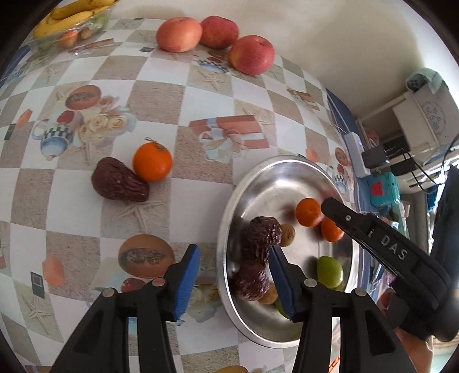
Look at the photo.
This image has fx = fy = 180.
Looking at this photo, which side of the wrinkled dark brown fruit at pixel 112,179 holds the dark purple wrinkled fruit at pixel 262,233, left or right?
right
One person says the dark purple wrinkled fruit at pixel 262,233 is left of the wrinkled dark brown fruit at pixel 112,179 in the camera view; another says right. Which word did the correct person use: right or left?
right
